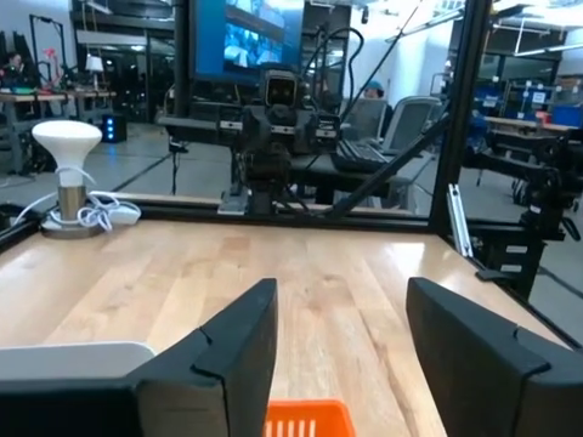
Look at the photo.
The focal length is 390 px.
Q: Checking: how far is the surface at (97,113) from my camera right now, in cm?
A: 488.8
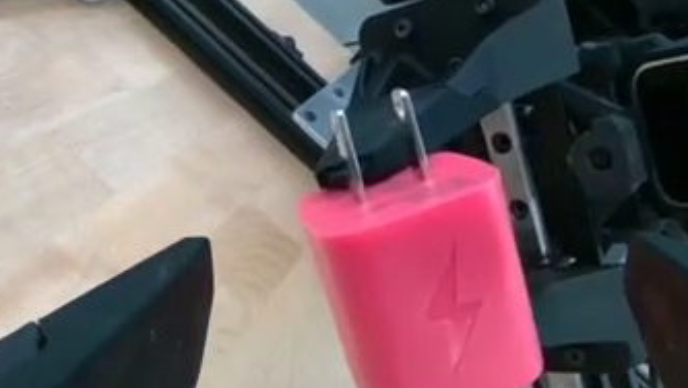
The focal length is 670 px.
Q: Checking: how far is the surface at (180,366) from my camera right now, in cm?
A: 9.5
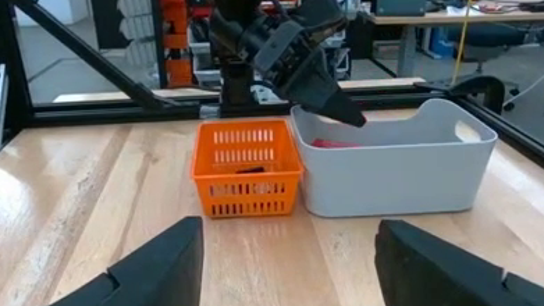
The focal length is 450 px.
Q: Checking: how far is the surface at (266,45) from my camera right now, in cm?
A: 45.5
